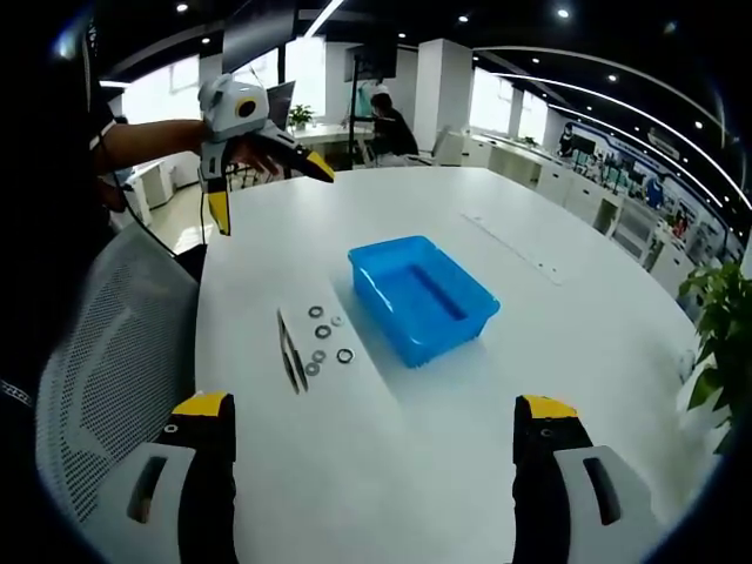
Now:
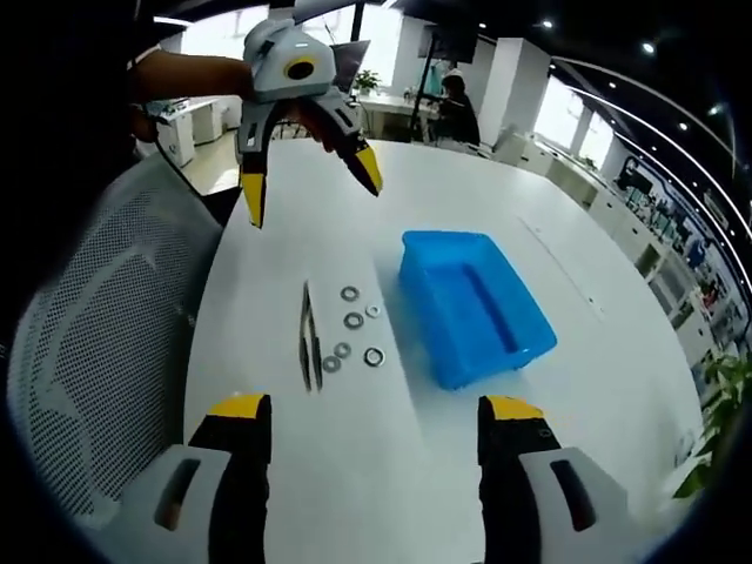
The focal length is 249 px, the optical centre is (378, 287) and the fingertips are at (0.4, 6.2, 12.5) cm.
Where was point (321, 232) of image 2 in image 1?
[283, 265]
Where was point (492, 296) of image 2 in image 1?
[439, 285]
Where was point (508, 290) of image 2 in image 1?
[450, 276]
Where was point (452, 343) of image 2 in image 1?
[403, 327]
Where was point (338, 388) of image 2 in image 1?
[321, 387]
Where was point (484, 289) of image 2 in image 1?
[431, 281]
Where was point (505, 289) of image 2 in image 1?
[446, 276]
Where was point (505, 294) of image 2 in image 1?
[449, 279]
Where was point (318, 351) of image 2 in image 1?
[299, 361]
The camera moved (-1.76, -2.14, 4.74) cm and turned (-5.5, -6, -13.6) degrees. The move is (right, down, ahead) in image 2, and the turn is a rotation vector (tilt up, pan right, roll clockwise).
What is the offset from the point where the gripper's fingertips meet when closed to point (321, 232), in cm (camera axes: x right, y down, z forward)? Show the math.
Same point in image 1: (283, 265)
Lens distortion: small
With the camera's turn undone = (283, 265) rotated by (5.5, 6, 13.6) degrees = (321, 223)
Shift in y = 223 - 232 = -9 px, too small to triangulate
Estimated depth ≈ 32.7 cm
Right of the camera ≈ -7.8 cm
Down from the camera ≈ -7.5 cm
From the fingertips = (right, down, depth) - fingertips = (-7.8, -7.5, 32.7) - (0.4, 6.2, 12.5) = (-8.2, -13.7, 20.2) cm
Is that point where the fingertips would close? no
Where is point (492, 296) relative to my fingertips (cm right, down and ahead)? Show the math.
Same point in image 1: (439, 285)
Lens distortion: too large to triangulate
Estimated depth ≈ 27.3 cm
Right of the camera ≈ 13.5 cm
Down from the camera ≈ 1.1 cm
From the fingertips = (right, down, depth) - fingertips = (13.5, 1.1, 27.3) - (0.4, 6.2, 12.5) = (13.1, -5.1, 14.8) cm
Is that point where the fingertips would close? no
